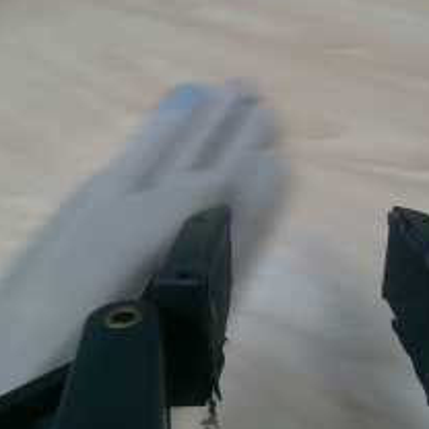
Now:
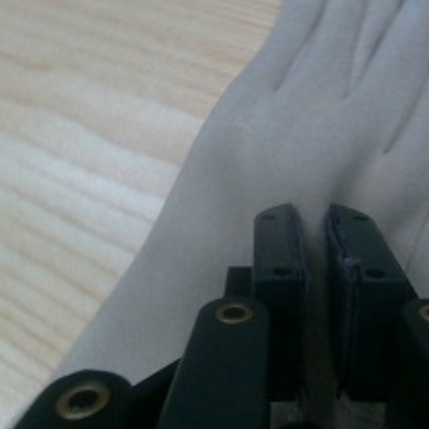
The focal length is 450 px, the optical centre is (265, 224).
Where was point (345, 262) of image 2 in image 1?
on the gripper
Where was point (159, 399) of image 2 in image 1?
on the gripper
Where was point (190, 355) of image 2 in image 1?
on the gripper
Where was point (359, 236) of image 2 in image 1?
on the gripper
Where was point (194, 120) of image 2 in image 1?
out of view
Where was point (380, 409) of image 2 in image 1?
on the gripper
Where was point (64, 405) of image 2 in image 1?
on the gripper
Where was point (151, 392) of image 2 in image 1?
on the gripper
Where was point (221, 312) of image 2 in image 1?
on the gripper
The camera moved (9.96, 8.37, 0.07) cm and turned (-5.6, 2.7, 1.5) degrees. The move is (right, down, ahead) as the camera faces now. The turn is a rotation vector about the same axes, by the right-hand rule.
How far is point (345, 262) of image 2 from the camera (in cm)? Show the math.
Same point in image 1: it moves with the camera, so can't triangulate
Depth ~ 8.1 cm
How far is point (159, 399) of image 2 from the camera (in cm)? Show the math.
Same point in image 1: it moves with the camera, so can't triangulate
Depth ~ 6.6 cm
